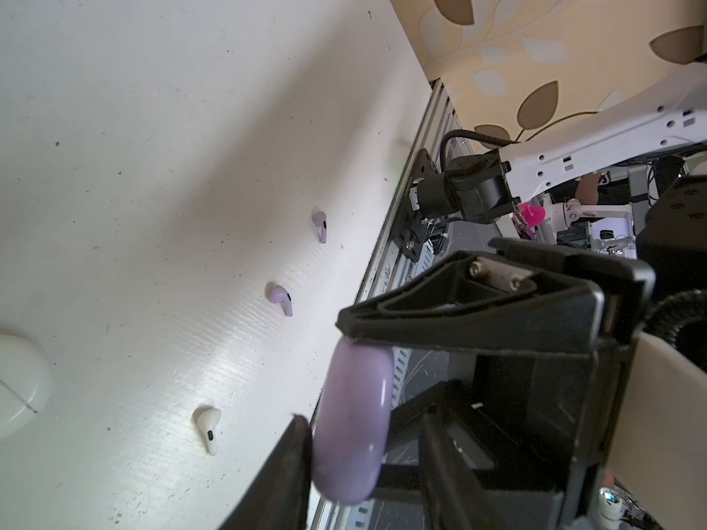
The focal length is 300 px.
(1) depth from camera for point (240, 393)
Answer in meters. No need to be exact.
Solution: 0.26 m
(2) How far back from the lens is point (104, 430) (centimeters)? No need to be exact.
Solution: 19 cm
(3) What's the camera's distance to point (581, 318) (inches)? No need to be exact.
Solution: 3 in
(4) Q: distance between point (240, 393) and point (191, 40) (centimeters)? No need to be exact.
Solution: 28 cm
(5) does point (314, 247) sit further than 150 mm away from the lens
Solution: yes
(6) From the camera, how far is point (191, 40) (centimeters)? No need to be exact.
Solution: 26 cm
